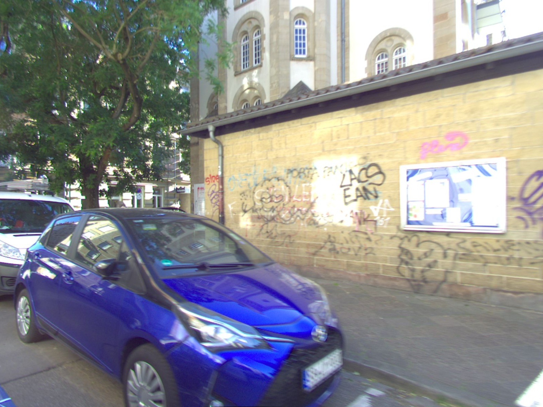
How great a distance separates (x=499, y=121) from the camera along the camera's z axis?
4.95 metres

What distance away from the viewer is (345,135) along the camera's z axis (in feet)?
20.8

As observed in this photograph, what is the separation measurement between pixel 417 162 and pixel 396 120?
0.79 meters

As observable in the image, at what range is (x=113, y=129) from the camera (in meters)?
10.2

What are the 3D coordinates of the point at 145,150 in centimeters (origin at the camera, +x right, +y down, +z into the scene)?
(-491, -202, 1279)

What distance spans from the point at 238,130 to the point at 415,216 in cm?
435

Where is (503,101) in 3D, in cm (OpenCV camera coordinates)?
(320, -137, 497)

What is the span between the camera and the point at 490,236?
506cm

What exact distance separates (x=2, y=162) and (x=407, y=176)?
1198cm

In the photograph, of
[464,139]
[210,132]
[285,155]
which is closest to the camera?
[464,139]

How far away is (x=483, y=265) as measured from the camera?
201 inches

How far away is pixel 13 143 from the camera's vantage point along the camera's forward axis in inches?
408

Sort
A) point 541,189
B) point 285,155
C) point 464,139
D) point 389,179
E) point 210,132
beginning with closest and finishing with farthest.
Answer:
point 541,189 < point 464,139 < point 389,179 < point 285,155 < point 210,132

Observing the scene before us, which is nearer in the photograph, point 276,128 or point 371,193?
point 371,193

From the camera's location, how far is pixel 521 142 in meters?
4.87

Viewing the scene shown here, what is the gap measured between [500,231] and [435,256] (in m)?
0.90

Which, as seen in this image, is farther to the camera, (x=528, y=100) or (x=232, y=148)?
(x=232, y=148)

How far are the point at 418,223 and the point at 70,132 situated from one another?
1045 cm

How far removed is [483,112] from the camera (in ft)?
16.7

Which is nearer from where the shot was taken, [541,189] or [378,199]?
[541,189]

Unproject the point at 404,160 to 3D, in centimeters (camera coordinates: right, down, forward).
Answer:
(216, -68, 573)

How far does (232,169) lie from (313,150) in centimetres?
220

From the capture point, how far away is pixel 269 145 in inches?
290
